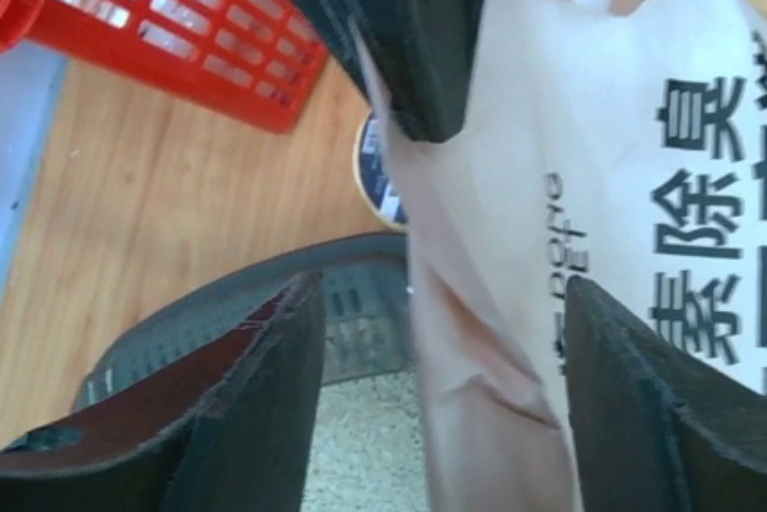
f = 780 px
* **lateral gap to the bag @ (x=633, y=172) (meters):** right 0.048
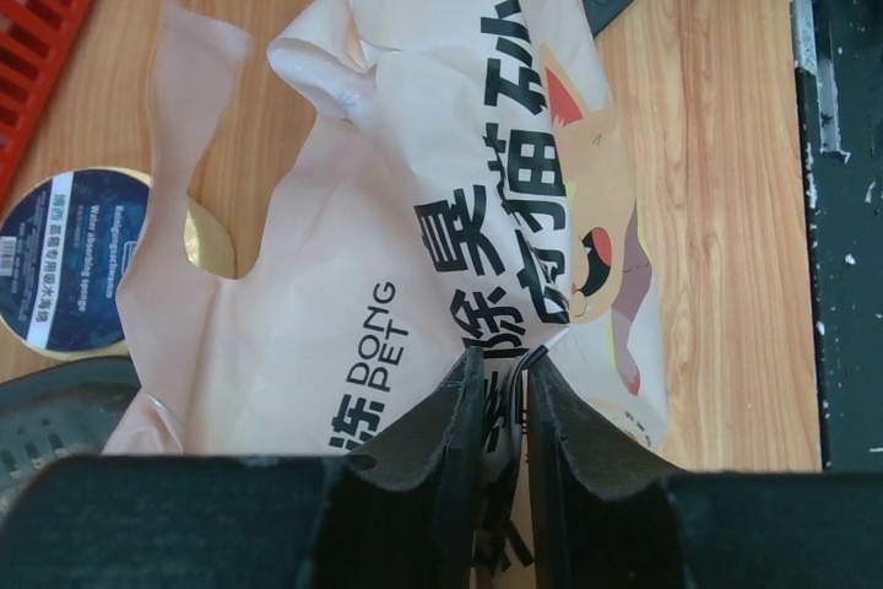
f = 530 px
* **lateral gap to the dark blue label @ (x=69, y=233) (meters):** left 0.222
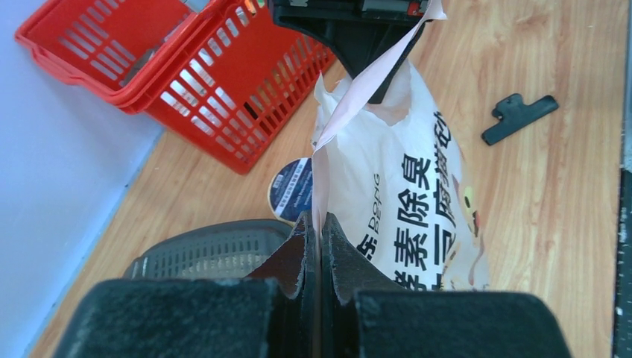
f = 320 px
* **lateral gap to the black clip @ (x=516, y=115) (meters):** right 0.253
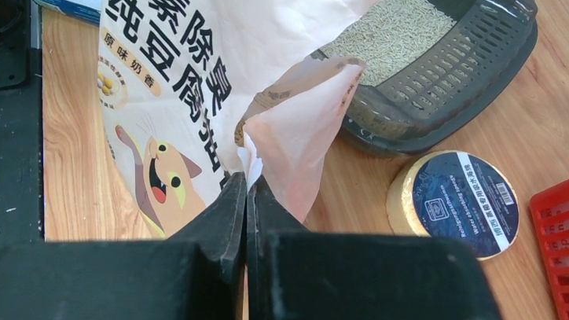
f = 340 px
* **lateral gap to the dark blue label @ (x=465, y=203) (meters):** right 0.204
